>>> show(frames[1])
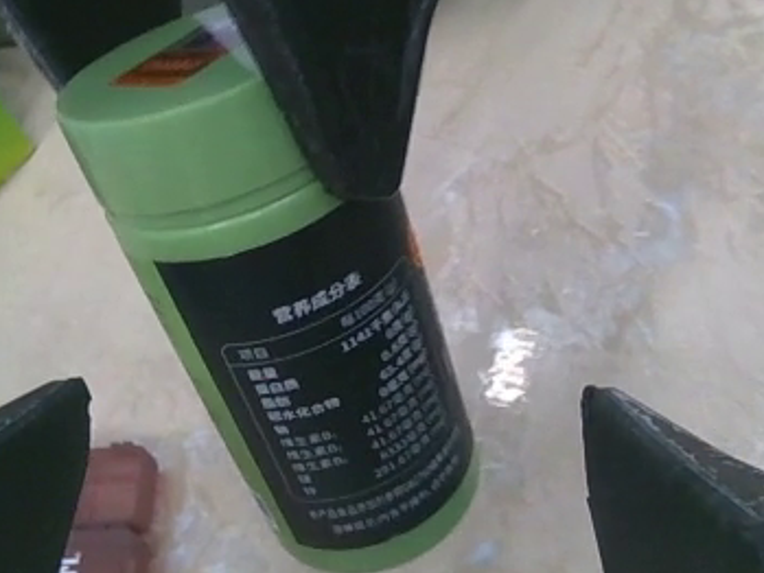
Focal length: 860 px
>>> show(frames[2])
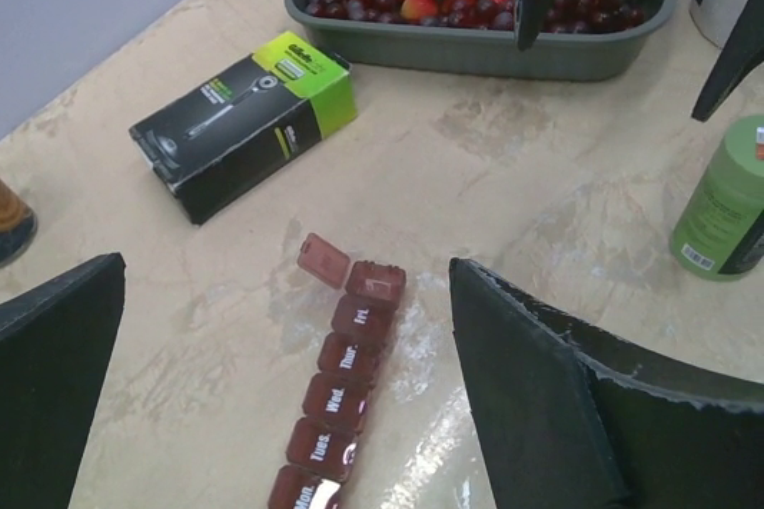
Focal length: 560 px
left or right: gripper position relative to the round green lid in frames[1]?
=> Right
